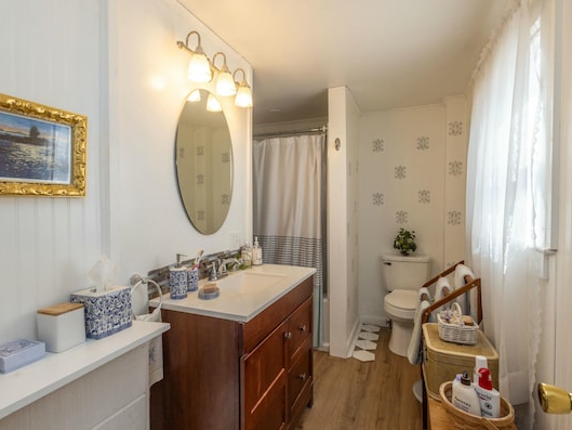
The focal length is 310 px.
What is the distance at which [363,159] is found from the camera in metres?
3.42

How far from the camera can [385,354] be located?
8.96 feet

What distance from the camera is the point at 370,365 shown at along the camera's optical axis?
2.54 m

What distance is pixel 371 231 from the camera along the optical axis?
3.41m

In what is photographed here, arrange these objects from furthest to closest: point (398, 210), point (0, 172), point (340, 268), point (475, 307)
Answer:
point (398, 210)
point (340, 268)
point (475, 307)
point (0, 172)

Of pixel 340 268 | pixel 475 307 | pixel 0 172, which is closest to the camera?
pixel 0 172

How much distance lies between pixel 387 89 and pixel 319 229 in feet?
4.37

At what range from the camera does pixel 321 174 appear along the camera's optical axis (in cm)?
276

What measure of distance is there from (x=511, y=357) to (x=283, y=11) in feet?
6.23

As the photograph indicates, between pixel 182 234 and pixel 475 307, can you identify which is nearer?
pixel 182 234

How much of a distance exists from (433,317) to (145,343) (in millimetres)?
1778

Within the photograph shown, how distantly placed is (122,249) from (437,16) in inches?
75.1

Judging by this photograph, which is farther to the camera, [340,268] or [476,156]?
[340,268]

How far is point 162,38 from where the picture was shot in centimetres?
143

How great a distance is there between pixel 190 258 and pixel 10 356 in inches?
34.6

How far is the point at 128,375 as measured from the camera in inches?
40.2

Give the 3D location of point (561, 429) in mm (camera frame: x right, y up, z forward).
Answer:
(895, -697, 1046)

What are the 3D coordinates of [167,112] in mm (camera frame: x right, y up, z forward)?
(-582, 500, 1478)

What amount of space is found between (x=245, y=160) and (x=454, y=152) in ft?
6.84

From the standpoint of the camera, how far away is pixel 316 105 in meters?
3.03

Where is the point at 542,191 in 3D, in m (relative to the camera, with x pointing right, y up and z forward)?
(0.95, 0.09, 1.19)

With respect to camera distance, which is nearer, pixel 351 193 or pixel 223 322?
pixel 223 322

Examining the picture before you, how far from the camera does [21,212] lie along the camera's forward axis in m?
0.90
